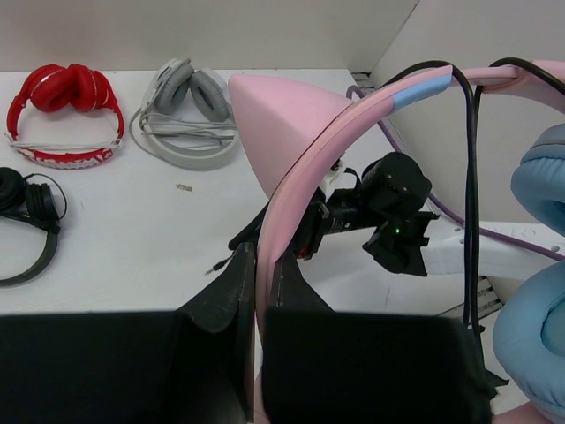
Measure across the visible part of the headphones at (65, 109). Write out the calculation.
Actual size ≈ 17.4 cm
Endpoints: (65, 68), (65, 168)
Size in pixels = 168 - 68 = 100 px
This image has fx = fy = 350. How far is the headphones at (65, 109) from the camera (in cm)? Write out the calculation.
Depth = focal length × actual size / size in pixels = 350 × 17.4 / 100 = 60.9 cm
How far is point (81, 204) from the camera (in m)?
0.582
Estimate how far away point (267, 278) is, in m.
0.124
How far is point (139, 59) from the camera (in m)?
0.733
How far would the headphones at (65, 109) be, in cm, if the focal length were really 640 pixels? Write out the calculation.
Depth = focal length × actual size / size in pixels = 640 × 17.4 / 100 = 111.4 cm
